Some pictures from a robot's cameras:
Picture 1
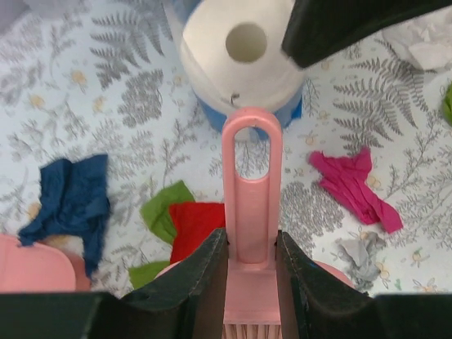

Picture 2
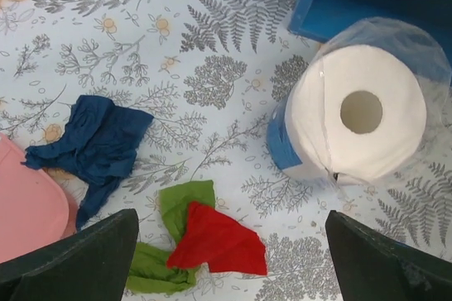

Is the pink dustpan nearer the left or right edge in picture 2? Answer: left
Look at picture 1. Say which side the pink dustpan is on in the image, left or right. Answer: left
